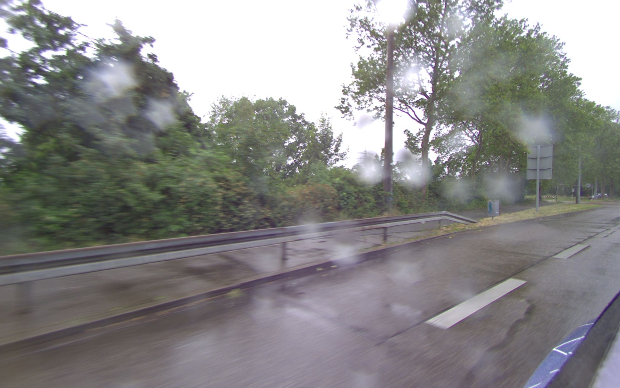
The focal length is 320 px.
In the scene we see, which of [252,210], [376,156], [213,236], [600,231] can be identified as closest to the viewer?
[213,236]

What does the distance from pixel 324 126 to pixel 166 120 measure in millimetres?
14099

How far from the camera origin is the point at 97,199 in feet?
22.7

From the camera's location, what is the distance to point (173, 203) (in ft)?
27.4

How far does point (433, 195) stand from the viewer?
21177mm

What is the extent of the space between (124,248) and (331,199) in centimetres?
782

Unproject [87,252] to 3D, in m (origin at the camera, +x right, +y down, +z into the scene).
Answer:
(-4.52, 1.23, 6.64)

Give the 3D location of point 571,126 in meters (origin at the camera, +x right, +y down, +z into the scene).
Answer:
(27.92, -6.45, 33.70)

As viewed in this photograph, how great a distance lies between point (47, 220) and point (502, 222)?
55.1 feet

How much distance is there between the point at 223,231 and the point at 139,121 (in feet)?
15.8

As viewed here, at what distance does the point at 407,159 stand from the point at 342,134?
5983mm

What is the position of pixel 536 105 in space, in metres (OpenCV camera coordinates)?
(20.43, -7.23, 28.39)

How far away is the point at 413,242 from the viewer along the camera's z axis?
29.6 ft

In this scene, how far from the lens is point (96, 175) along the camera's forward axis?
23.1ft

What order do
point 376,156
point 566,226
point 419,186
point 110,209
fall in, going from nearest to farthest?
point 110,209 < point 566,226 < point 376,156 < point 419,186

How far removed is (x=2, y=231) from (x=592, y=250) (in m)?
13.4

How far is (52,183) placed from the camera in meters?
7.13

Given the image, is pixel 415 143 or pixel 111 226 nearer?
pixel 111 226

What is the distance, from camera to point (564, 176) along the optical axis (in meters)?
44.9

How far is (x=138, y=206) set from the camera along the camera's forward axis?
7460mm

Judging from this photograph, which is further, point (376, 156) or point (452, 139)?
point (452, 139)

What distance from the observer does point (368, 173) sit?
59.9 feet

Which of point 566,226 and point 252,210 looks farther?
point 566,226
